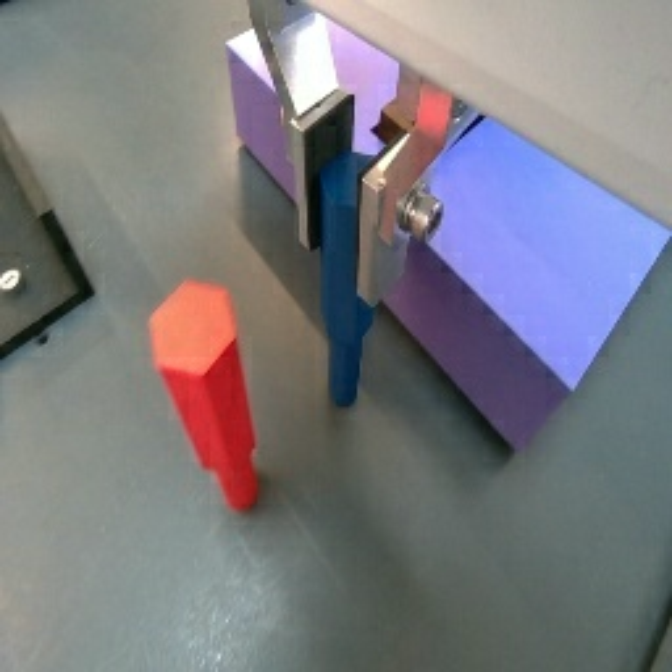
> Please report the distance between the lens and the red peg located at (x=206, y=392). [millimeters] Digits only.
104
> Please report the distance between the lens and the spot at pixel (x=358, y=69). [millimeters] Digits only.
235
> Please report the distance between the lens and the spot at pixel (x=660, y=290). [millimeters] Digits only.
251
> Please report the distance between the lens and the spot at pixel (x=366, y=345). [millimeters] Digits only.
223
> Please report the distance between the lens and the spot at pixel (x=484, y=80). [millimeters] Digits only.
67
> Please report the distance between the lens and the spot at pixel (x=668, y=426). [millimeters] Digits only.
212
